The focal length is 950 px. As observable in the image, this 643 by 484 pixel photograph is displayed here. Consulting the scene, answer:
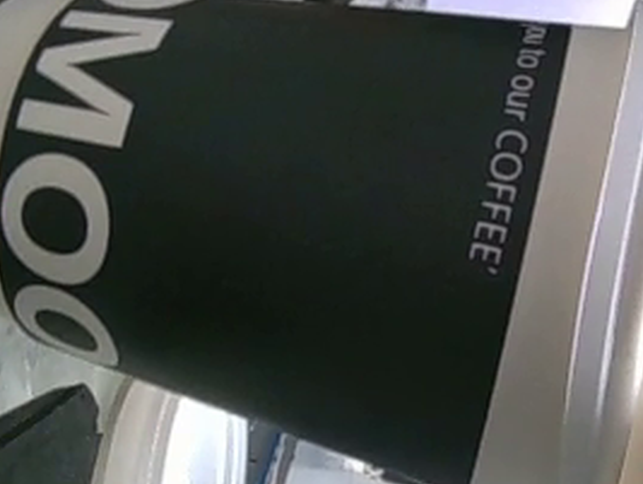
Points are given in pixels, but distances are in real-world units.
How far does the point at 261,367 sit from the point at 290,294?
0.046 feet

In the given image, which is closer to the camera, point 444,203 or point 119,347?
point 444,203

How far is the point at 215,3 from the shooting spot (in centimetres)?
15.7

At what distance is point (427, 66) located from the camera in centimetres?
13.4

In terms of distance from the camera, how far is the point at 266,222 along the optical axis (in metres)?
0.132

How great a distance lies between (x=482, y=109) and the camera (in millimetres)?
127

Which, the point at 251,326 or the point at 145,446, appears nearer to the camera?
the point at 251,326

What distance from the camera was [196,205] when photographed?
137mm

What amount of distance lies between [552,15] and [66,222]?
2.627 feet

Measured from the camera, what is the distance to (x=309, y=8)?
0.501 ft

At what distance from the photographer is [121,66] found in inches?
5.80

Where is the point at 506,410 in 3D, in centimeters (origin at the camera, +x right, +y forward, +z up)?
(2.5, 12.3, -2.2)

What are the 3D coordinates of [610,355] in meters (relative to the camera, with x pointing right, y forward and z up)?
(0.037, 0.118, -0.015)

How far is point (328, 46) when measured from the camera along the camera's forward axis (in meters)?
0.141

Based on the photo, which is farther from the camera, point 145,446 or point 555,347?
point 145,446

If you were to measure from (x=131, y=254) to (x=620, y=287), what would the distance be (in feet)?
0.230

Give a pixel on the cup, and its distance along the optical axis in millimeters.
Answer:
[333, 275], 129 millimeters

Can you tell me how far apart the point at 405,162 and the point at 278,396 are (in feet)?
0.133
